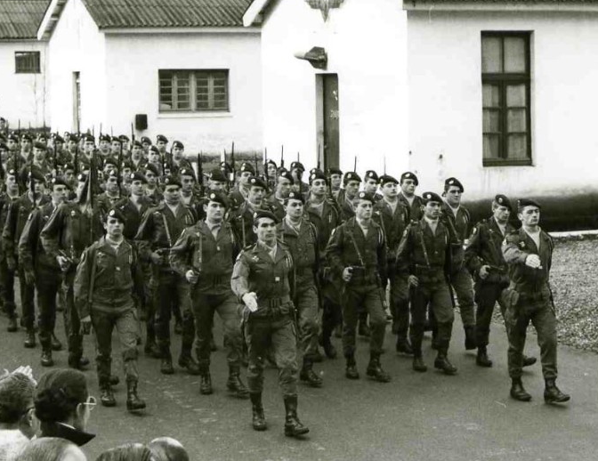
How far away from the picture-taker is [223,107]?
116 ft

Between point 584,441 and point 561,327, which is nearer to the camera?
point 584,441

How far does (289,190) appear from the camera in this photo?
1552 cm

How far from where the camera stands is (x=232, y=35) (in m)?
34.9

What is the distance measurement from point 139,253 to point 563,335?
193 inches

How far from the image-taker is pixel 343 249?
13281 millimetres

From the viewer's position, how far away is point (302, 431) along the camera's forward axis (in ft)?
35.2

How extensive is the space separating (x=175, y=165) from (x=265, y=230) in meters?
10.4

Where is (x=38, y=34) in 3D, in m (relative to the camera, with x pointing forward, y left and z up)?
(39.16, 8.04, 6.06)

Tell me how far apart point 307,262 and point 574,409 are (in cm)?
330

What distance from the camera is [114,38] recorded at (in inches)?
1311

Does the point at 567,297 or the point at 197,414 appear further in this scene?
the point at 567,297

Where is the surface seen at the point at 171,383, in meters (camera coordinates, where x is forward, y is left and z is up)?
(12.90, 1.31, -1.56)

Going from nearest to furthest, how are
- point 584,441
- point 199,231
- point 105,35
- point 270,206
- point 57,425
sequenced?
point 57,425
point 584,441
point 199,231
point 270,206
point 105,35

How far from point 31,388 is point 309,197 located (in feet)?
31.1

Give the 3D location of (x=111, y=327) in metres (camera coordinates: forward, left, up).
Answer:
(12.11, 1.80, -0.94)

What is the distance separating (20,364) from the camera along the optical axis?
13600 mm

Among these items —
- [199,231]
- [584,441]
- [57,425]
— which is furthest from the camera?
[199,231]

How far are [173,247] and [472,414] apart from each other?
11.6ft

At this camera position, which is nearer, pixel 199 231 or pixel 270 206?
pixel 199 231

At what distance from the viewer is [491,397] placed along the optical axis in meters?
12.0

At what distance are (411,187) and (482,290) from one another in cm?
208

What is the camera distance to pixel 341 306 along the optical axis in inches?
536
